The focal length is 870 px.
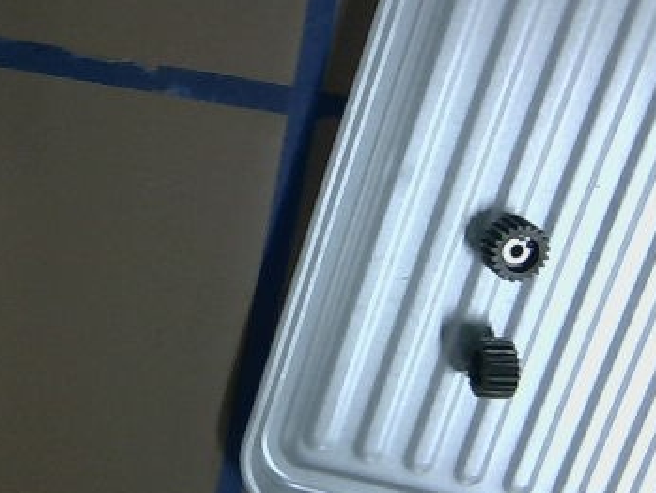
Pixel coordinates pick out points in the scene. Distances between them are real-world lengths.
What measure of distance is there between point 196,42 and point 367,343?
12.5 cm

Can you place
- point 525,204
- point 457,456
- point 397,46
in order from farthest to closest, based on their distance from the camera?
point 457,456 → point 525,204 → point 397,46

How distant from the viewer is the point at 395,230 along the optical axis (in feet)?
1.032

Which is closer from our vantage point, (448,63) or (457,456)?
(448,63)

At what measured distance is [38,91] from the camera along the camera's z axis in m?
0.286

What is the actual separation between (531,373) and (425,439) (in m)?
0.046

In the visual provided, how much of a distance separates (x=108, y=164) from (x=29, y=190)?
0.029 meters

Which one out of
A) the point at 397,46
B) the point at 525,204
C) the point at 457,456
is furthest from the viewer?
the point at 457,456

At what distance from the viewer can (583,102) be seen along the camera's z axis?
0.310 metres

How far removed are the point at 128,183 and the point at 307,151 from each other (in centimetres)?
6.3

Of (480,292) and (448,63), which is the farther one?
(480,292)

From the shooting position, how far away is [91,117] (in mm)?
291

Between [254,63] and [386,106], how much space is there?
4.7 cm

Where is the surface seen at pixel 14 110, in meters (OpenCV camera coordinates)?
(-0.107, -0.046, 0.287)

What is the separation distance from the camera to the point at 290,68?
0.295 metres

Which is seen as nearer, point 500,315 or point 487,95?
point 487,95

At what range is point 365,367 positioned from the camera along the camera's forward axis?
32.8 centimetres

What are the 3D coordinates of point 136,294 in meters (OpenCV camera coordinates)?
(-0.069, 0.017, 0.311)

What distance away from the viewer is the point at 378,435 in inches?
13.27

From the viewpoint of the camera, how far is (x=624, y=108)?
312mm

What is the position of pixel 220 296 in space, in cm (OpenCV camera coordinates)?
(-3.9, 1.8, 31.5)

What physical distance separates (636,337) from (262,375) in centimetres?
13.9

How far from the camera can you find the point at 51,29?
0.922 feet
